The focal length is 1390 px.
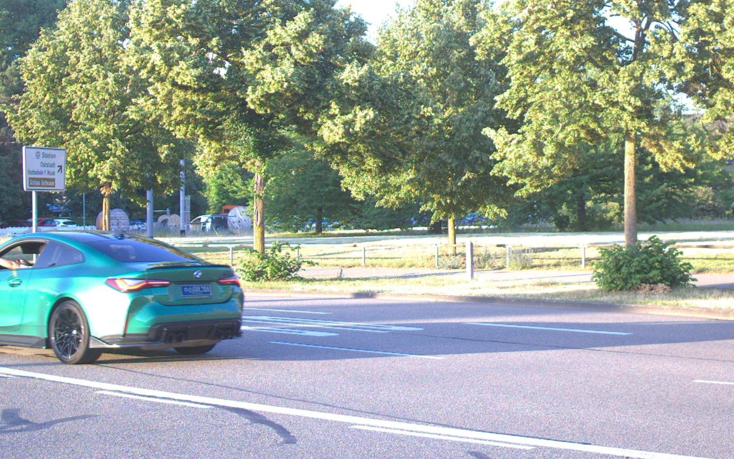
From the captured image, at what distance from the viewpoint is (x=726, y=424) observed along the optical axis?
1069cm

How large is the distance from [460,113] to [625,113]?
40.9 ft

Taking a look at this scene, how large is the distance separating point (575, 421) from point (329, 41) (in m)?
22.2

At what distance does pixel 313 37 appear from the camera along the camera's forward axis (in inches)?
1267

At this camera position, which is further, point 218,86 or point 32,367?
point 218,86

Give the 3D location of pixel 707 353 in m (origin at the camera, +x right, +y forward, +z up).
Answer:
(4.04, 16.52, -1.47)

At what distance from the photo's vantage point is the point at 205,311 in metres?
13.9

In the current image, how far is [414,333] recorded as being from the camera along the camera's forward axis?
1915cm

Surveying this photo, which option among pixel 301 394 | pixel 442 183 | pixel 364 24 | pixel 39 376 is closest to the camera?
pixel 301 394

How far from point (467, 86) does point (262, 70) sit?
8091 mm

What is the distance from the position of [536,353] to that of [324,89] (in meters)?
17.5

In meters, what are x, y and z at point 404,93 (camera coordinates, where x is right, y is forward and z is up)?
(0.90, 33.18, 3.22)

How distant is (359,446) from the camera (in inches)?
373

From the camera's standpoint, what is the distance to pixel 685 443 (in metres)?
9.75

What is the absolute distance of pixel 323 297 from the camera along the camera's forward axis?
28.4 meters

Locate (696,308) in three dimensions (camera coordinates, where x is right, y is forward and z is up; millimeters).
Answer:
(5504, 23263, -1315)

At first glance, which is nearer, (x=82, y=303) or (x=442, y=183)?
(x=82, y=303)

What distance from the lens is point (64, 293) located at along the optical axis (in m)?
14.8

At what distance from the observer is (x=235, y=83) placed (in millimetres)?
32452

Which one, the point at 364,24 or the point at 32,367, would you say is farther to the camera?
the point at 364,24

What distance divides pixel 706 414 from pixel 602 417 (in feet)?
2.85

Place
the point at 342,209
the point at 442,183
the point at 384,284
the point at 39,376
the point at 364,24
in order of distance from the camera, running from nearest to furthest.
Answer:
the point at 39,376 → the point at 384,284 → the point at 364,24 → the point at 442,183 → the point at 342,209

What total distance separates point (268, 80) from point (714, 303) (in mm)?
12164
